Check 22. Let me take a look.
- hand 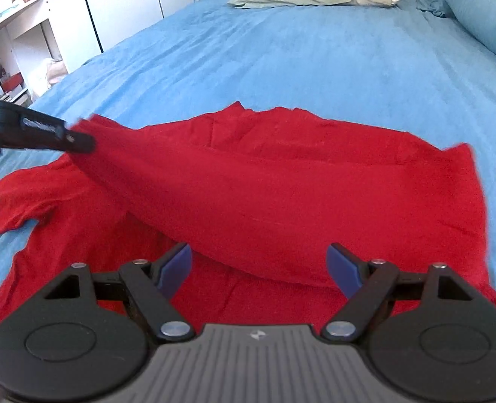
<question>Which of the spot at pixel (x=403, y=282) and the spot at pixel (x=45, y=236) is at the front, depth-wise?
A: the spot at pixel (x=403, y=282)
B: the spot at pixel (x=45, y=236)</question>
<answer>A</answer>
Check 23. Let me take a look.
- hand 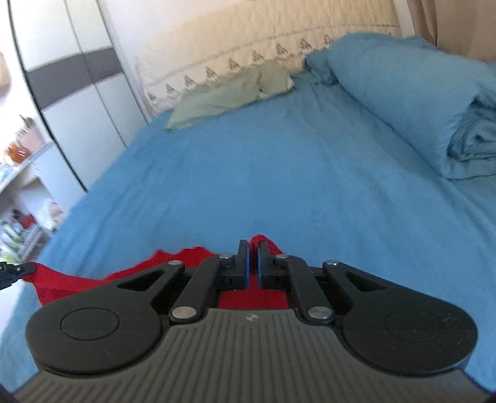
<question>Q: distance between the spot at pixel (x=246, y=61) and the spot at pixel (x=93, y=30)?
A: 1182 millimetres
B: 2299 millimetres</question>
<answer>A</answer>
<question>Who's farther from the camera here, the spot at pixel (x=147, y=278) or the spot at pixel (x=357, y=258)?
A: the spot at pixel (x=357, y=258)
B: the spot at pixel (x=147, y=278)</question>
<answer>A</answer>
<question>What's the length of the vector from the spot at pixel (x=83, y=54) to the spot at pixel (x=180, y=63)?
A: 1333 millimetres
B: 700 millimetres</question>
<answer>B</answer>
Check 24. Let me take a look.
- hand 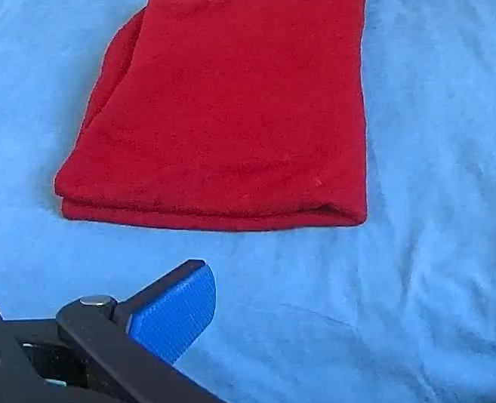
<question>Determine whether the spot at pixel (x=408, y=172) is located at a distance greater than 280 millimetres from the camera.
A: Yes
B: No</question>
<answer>A</answer>
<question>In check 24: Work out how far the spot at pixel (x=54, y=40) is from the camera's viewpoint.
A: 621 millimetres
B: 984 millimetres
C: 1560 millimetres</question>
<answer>A</answer>
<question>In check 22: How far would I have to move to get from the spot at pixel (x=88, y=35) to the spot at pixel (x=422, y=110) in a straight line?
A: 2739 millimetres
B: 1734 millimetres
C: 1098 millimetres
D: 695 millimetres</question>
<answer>C</answer>
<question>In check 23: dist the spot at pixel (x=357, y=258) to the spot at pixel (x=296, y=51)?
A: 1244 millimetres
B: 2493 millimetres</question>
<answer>A</answer>
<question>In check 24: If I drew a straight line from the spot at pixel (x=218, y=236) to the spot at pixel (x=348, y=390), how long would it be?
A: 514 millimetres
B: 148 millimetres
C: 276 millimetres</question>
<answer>B</answer>
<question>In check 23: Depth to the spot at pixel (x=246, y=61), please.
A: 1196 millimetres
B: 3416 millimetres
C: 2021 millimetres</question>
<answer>A</answer>
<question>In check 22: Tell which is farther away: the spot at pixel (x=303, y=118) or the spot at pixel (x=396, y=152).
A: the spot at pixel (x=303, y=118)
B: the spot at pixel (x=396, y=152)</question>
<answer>A</answer>
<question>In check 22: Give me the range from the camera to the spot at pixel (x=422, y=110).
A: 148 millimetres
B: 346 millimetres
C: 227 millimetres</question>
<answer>B</answer>
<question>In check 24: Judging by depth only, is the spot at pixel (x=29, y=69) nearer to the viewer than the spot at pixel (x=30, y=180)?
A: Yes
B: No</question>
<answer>B</answer>
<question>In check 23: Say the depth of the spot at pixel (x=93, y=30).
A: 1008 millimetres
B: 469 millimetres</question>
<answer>A</answer>
